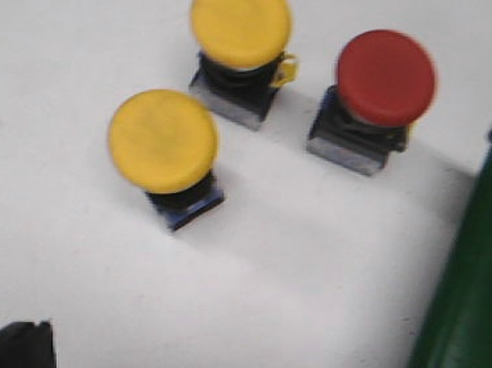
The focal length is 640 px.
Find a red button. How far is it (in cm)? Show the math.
Location: (384, 70)
Edge pixels: (337, 78), (434, 78)
Span in pixels = 434 - 337 = 97 px
Physical span ~ 3.6 cm
Depth = focal length * physical span / span in pixels = 640 * 3.6 / 97 = 23.8 cm
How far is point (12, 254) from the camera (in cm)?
28.3
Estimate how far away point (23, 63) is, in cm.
30.4
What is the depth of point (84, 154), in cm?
29.7
